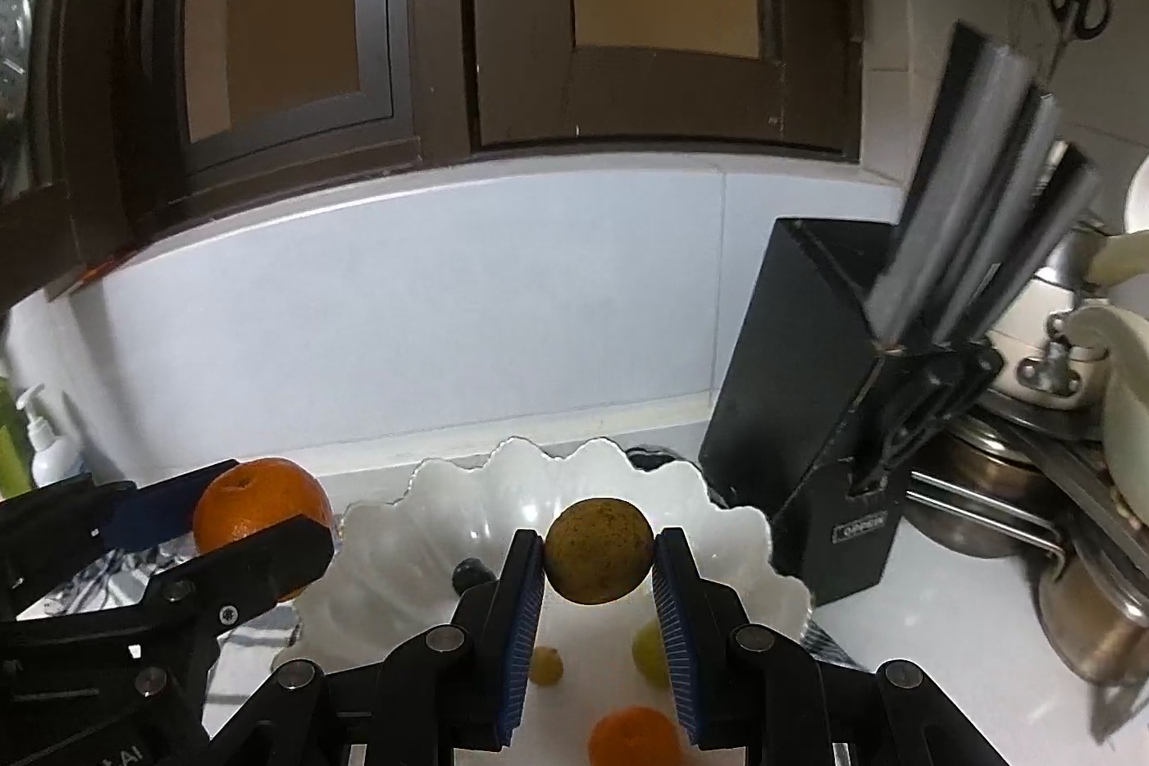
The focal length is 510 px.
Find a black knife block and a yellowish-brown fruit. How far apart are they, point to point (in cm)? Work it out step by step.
Black knife block: pixel (806, 388), depth: about 24.1 cm
Yellowish-brown fruit: pixel (601, 540), depth: about 11.3 cm
Difference across the image: about 11.2 cm
Depth difference = 24.1 - 11.3 = 12.8 cm
Total distance = sqrt(difference across the image^2 + depth difference^2) = sqrt(11.2^2 + 12.8^2) = 17.0 cm
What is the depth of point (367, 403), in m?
0.365
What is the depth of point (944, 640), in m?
0.258
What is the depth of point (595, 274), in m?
0.353
